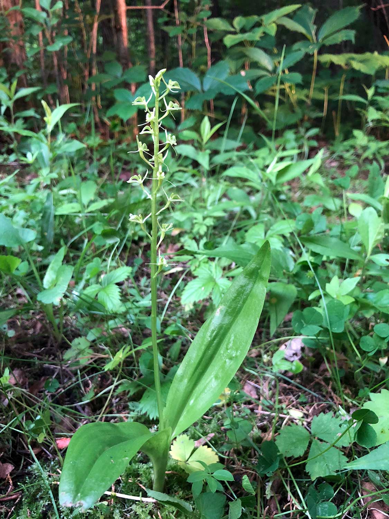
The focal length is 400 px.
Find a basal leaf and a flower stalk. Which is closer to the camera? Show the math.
Basal leaf: pixel (218, 346), depth ≈ 21.5 cm
Flower stalk: pixel (154, 201), depth ≈ 18.7 cm
Comparison: 18.7 < 21.5
Answer: flower stalk
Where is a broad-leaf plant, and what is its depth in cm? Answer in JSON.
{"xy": [199, 362], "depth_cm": 21.5}
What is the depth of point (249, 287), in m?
0.218
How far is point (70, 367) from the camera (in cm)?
29.1
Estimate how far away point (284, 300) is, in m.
0.292
